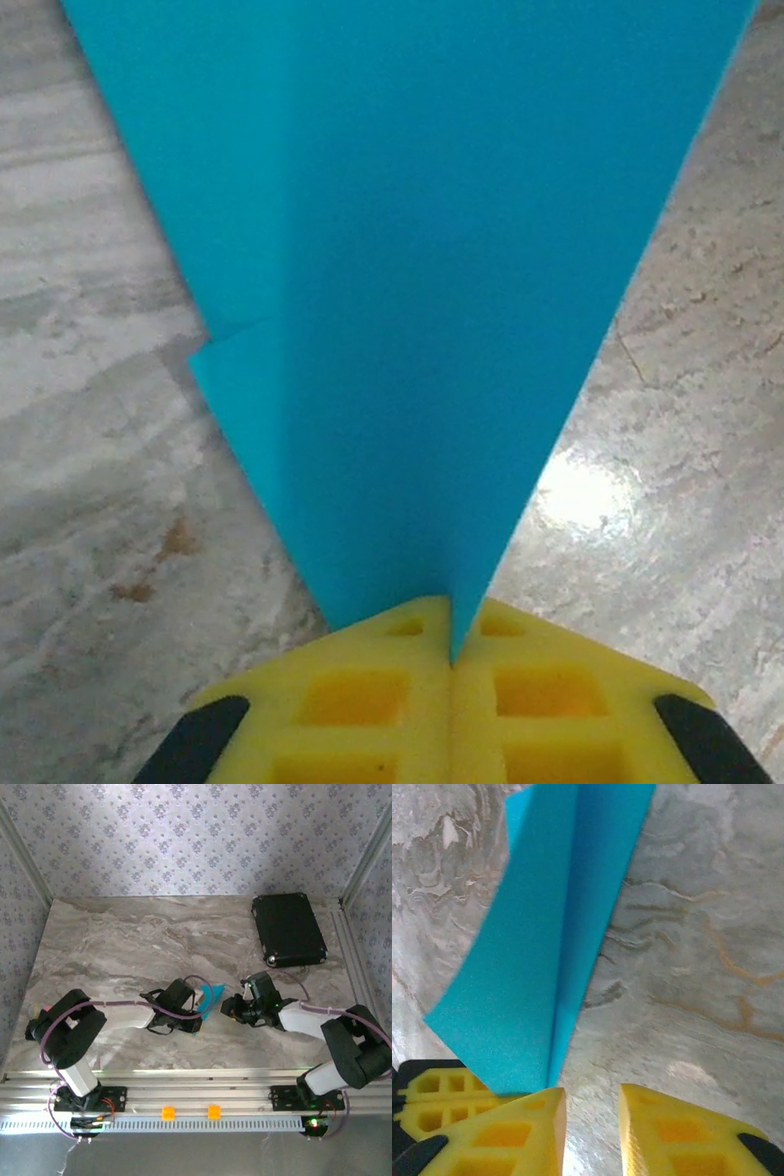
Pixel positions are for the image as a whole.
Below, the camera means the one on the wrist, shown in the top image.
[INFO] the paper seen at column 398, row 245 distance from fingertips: 6 centimetres
